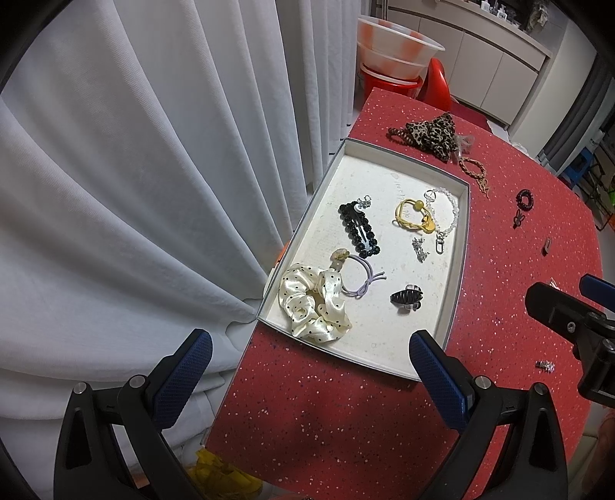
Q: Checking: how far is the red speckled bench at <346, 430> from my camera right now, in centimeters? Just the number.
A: 23.0
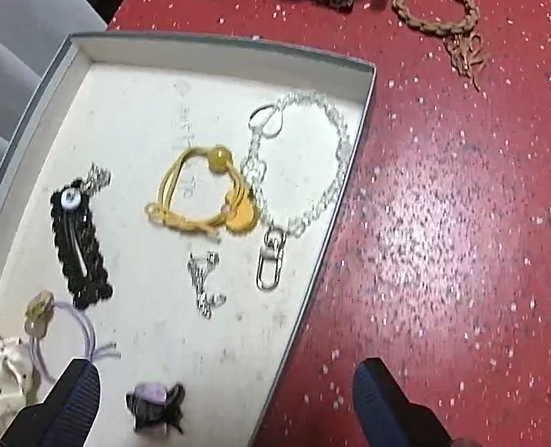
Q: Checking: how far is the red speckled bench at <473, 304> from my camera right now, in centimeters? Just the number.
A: 19.4
